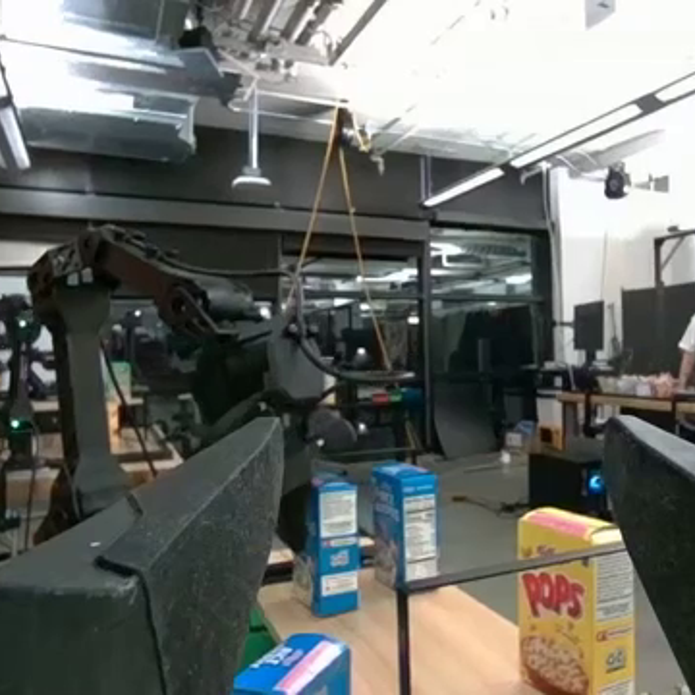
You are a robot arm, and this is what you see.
Input: Tell me if the blue cereal box at x=323, y=568 would slide into a 3 centimetres opening without touching the sides. (Y/N)
Output: N
Input: Give me the range from the camera to the blue cereal box at x=323, y=568. Round it. Use a full sentence.
Output: The depth at the blue cereal box at x=323, y=568 is 62 centimetres.
Input: How much distance lies between the yellow box at x=578, y=595 and the blue cereal box at x=323, y=568, point to point? Round it. Use a full sentence.
Output: The segment joining the yellow box at x=578, y=595 and the blue cereal box at x=323, y=568 has a length of 28 centimetres.
Input: what is distance of the yellow box at x=578, y=595 to the camera
Round it. Use a full sentence.
Output: From the lens, the yellow box at x=578, y=595 is about 43 centimetres away.
Input: How long is the blue cereal box at x=323, y=568 please? Round it. Use a full sentence.
Output: Based on the photo, the length of the blue cereal box at x=323, y=568 is estimated at 14 centimetres.
